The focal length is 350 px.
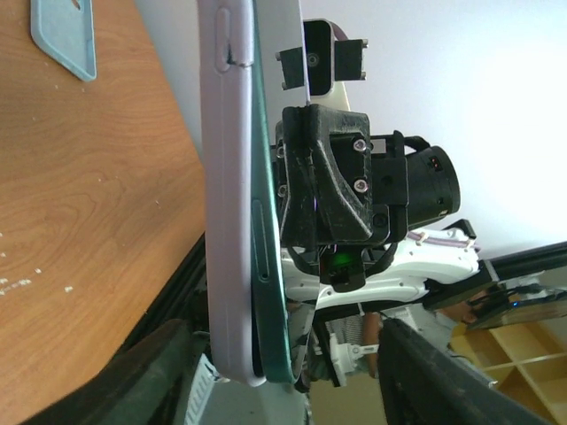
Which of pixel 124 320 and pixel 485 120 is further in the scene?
pixel 485 120

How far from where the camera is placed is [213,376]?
49.3 centimetres

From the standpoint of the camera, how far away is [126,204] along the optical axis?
1.368 feet

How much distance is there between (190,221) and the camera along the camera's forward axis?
0.576 meters

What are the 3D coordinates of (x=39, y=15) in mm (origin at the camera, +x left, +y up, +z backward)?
(244, 200, -347)

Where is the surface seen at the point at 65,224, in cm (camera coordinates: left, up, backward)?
(19.9, -1.0, -31.7)

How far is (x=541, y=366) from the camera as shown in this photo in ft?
11.041

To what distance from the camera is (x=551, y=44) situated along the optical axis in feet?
1.974

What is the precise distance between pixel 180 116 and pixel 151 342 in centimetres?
64.0

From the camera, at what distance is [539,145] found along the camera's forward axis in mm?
663

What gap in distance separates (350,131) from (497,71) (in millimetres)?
631

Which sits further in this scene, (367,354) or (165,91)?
(367,354)

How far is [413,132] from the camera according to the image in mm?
679

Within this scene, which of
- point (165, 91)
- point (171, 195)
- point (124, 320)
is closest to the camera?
point (124, 320)

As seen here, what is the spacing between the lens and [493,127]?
661mm

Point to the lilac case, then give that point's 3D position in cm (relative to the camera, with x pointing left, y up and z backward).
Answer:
[229,177], at (1.1, 0.8, -7.4)

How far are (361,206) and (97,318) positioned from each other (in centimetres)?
28.2

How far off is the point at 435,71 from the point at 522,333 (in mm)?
4367
